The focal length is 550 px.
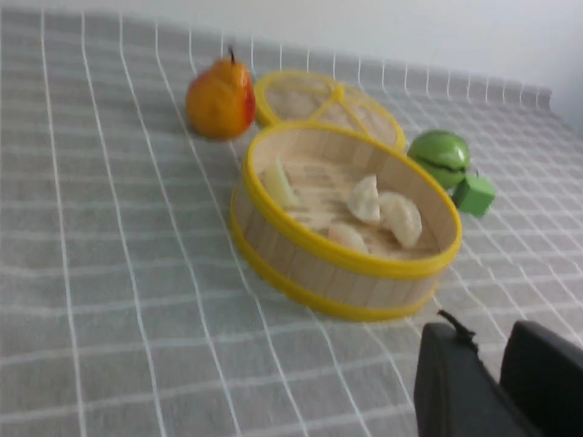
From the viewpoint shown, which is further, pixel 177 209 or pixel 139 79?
pixel 139 79

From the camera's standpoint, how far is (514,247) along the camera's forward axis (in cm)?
70.4

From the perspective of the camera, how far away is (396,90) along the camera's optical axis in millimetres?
1028

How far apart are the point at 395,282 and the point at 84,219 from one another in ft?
0.905

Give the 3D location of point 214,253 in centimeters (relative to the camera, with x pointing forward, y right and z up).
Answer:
(50.3, -7.1, -3.2)

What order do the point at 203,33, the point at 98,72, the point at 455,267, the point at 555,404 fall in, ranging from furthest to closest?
the point at 203,33, the point at 98,72, the point at 455,267, the point at 555,404

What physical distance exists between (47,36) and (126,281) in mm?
458

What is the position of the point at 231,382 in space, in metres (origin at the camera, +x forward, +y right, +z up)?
(0.398, -0.044, -0.120)

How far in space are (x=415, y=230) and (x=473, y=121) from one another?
58.3 cm

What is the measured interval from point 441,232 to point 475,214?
0.579 ft

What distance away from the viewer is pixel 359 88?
97.8cm

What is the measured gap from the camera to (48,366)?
1.179ft

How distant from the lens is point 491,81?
110.5 cm

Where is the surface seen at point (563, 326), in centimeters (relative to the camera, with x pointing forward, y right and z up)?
(59.5, 28.8, -11.5)

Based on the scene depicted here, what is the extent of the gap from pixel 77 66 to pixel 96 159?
208mm

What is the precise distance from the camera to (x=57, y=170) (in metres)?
0.523

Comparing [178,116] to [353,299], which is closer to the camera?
[353,299]

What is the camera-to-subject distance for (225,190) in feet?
1.937

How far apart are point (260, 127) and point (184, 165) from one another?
6.39 inches

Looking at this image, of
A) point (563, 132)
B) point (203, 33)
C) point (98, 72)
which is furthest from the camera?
point (563, 132)

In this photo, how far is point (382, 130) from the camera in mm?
803

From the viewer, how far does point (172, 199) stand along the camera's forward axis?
1.792 ft

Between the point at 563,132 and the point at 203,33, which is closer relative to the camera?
the point at 203,33
